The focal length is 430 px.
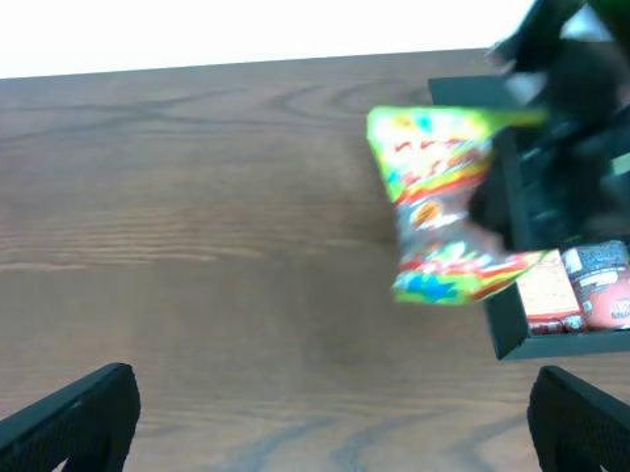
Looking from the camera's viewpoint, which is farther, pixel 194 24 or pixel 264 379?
pixel 194 24

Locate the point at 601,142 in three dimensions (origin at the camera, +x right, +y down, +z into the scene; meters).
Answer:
(0.129, -0.042, 0.185)

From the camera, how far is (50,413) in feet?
0.23

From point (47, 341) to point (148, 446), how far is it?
17.1cm

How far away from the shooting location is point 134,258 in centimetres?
52.1

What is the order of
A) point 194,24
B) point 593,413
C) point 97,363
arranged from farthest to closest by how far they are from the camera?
point 194,24 → point 97,363 → point 593,413

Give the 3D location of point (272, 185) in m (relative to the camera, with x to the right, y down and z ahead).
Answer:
(-0.055, -0.066, 0.559)

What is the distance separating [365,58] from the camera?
66.9 cm

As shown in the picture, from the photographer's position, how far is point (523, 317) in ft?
1.24

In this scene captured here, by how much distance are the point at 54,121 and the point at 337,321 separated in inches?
20.81

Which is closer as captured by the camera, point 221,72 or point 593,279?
point 593,279

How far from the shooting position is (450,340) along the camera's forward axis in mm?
442

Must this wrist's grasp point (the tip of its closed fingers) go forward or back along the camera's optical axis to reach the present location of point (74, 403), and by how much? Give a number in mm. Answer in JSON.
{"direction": "back", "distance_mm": 20}

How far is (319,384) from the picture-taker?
43.1 centimetres

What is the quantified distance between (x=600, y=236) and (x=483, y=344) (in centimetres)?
26.6

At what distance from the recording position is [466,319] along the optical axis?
17.77 inches

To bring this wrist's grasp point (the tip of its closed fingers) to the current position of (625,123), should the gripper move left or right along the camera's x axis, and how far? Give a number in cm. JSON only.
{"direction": "right", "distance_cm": 13.0}

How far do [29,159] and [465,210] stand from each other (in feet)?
1.99

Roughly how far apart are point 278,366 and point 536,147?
0.33 m

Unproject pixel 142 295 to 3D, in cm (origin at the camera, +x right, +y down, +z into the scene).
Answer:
(-19.8, 6.9, 49.6)

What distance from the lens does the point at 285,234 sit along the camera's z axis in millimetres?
522

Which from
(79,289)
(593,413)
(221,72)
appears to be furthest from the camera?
(221,72)

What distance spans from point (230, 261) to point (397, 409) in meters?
0.25

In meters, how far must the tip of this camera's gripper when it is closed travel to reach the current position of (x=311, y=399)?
0.35

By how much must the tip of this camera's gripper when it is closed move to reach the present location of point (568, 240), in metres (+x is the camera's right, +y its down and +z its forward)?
(0.126, -0.032, 0.115)

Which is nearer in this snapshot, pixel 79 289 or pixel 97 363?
pixel 97 363

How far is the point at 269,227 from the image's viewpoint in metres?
0.53
